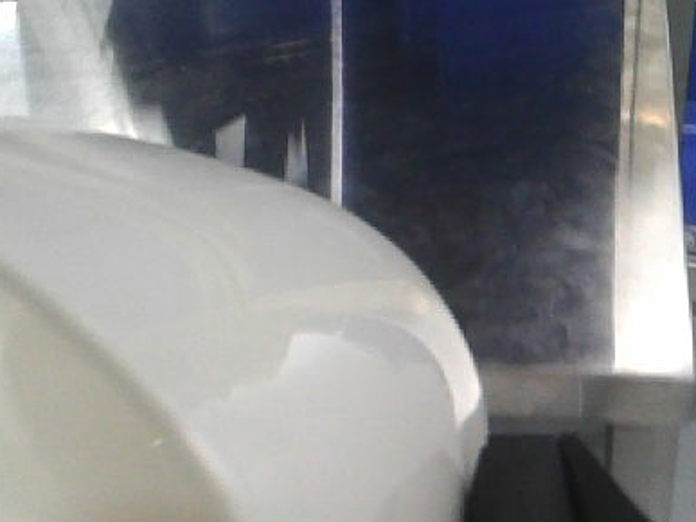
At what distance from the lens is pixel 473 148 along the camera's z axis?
49.5cm

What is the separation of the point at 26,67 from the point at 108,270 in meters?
0.612

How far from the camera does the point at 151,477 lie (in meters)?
0.163

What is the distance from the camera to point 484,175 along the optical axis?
0.474 m

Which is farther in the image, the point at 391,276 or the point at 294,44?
the point at 294,44

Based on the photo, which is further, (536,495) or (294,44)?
(294,44)

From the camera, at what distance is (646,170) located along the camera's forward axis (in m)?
0.452

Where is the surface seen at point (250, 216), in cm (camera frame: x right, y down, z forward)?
(-1.1, -0.5, 10.7)

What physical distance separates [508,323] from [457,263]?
4.9cm

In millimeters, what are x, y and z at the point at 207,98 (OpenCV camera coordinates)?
(-89, -105, 581)

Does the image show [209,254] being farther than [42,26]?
No

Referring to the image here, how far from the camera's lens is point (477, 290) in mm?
407

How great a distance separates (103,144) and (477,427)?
60 mm

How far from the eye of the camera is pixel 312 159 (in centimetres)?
51.6

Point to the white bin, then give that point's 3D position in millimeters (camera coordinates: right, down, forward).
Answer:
[132, 398], at (-17, 11, 71)

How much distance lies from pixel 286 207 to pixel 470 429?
3.7 cm

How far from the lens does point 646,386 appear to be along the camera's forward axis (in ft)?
1.170

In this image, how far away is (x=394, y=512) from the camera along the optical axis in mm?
87
